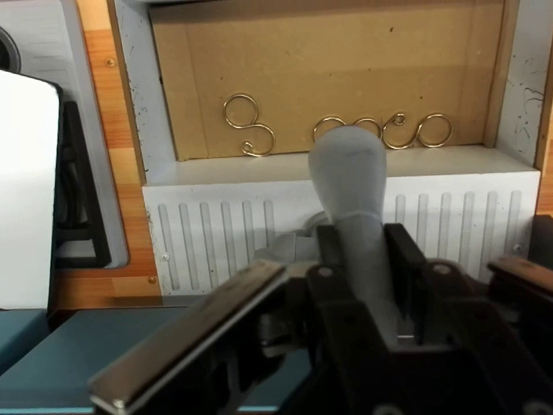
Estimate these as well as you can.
The teal basin at (117, 340) — depth? -> Around 33.6 cm.
The surface at (361, 251) — depth? -> Around 15.2 cm.
The surface at (471, 334) — depth? -> Around 9.2 cm.
The surface at (438, 268) — depth? -> Around 12.7 cm.
The open white drawer at (521, 75) — depth? -> Around 36.5 cm.
The surface at (80, 75) — depth? -> Around 34.0 cm.
